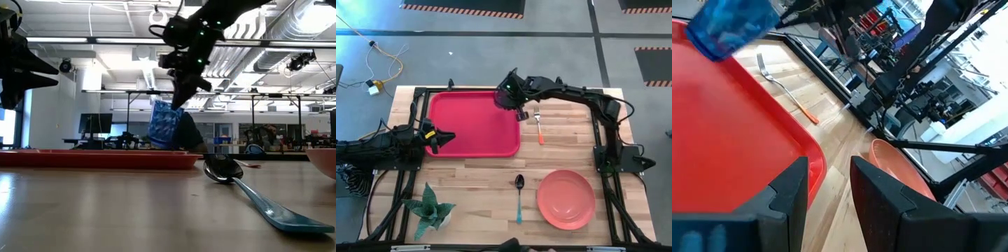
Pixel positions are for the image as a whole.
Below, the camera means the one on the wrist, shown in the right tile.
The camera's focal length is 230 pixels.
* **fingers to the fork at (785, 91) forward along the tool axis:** 42.3 cm
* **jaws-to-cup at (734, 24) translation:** 11.4 cm to the left, 8.2 cm up, 23.1 cm forward
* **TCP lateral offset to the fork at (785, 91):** 7.1 cm to the left
